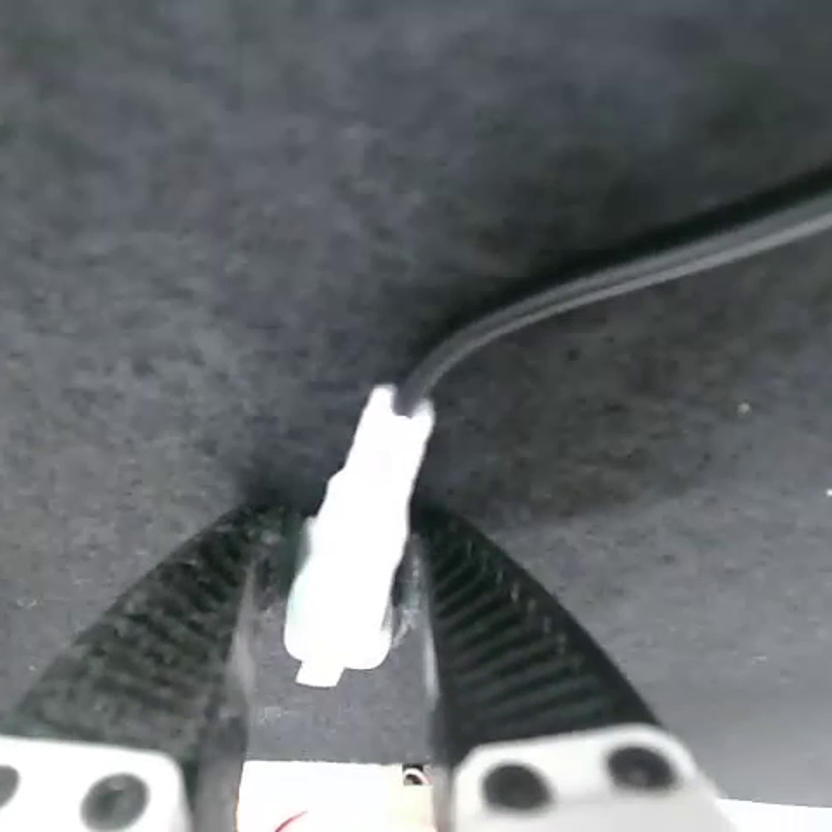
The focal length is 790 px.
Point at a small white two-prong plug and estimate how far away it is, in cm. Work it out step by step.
Position in the image: (352, 546)
Edges: (305, 526), (404, 546)
Size in pixels = √((404 − 305)² + (546 − 526)²) = 101 px
Actual size ≈ 1.6 cm
Distance = focal length × actual size ÷ size in pixels = 790 × 1.6 ÷ 101 = 12.5 cm
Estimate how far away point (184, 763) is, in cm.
7.8
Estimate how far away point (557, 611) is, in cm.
10.0
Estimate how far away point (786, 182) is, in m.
0.074
